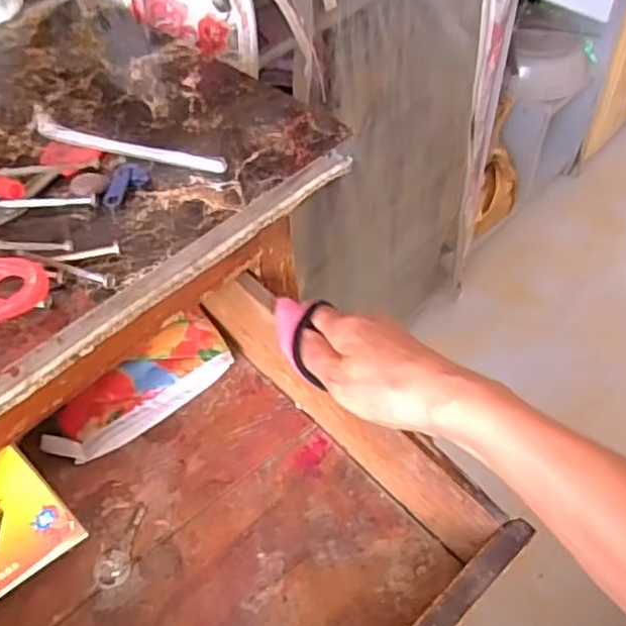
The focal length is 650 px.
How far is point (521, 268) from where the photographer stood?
1401 millimetres

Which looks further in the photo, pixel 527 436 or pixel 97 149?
pixel 97 149

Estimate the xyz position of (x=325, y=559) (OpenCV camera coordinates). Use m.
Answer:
(0.010, 0.171, 0.435)

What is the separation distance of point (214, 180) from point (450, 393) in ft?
0.572

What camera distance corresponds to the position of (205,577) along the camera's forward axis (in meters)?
0.427

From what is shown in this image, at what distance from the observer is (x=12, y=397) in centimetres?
30.4

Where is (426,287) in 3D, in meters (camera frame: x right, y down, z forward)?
(0.220, -0.046, 1.220)

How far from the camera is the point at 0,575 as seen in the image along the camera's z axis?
0.361m

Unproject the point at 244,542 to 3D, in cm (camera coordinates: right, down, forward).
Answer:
(-4.5, 15.7, 43.8)

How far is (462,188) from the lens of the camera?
3.692 ft

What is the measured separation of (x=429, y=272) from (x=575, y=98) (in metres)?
0.524

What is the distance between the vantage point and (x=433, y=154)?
98.4 centimetres

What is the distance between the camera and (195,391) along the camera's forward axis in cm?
49.8

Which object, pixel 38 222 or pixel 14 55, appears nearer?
pixel 38 222

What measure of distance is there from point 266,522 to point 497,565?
0.169 m

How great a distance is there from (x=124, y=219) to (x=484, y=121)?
86.5cm

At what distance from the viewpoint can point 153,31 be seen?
534mm

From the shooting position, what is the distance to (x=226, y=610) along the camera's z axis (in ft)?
1.359

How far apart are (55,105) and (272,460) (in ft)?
0.871

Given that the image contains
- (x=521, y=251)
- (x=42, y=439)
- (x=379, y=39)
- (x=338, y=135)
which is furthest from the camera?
(x=521, y=251)

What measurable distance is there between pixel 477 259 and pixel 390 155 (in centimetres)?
54.6

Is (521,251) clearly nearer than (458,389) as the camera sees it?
No

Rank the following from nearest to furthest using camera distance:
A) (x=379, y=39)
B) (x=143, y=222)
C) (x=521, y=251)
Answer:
1. (x=143, y=222)
2. (x=379, y=39)
3. (x=521, y=251)
